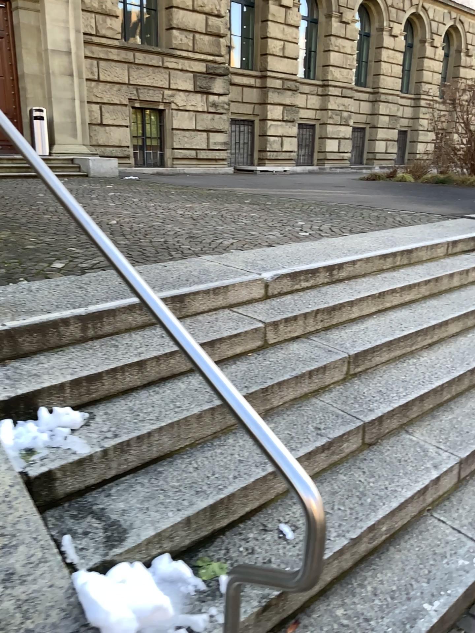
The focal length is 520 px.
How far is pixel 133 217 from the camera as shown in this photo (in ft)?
16.2

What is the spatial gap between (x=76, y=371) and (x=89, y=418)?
0.22 metres

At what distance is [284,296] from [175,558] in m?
1.81

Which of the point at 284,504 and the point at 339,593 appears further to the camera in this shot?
the point at 284,504

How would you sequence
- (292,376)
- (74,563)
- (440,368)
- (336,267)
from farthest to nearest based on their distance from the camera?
(336,267) → (440,368) → (292,376) → (74,563)

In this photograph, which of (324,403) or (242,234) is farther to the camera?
(242,234)

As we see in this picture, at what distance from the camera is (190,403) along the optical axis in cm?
223

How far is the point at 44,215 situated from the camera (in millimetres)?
4918

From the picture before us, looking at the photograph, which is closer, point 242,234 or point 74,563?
point 74,563

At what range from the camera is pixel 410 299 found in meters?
3.70

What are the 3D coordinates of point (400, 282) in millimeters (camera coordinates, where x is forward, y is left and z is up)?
(3803, -1196, 201)

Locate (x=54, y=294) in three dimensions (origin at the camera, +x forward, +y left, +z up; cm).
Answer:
(268, 93, 8)

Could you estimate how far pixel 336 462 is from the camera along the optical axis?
2332mm

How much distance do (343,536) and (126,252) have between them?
7.85 feet

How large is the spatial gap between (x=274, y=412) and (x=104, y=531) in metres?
0.97

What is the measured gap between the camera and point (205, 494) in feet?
6.19

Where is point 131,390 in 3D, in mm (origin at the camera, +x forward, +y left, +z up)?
(2275, 459, -354)

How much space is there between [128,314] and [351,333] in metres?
1.33

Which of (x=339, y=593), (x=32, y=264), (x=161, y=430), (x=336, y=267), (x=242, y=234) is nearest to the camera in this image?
(x=339, y=593)

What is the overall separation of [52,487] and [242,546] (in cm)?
69

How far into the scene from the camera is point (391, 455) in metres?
2.42

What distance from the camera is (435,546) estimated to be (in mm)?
2082

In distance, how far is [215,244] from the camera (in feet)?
13.3
